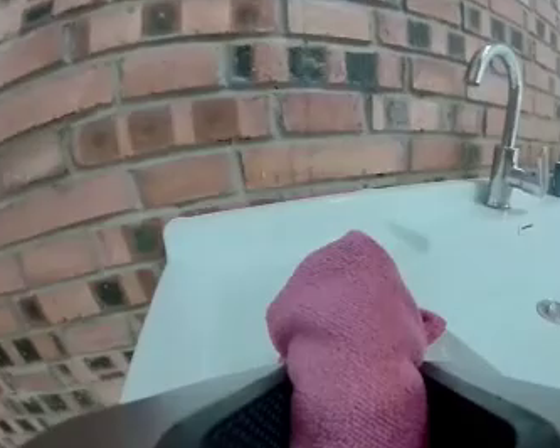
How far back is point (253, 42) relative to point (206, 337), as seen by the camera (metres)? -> 0.075 m.
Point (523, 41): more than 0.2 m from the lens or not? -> Yes.
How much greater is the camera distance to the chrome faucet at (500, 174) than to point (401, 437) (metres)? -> 0.251 m.
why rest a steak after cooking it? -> Resting lets the juices settle so less runs out when you cut it.
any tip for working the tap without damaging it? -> Move the lever gently
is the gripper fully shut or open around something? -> Open, around something
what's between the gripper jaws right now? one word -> Cloth
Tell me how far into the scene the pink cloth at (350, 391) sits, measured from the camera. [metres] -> 0.069 m.
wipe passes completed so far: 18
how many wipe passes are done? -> We've completed 18 wipe passes so far.
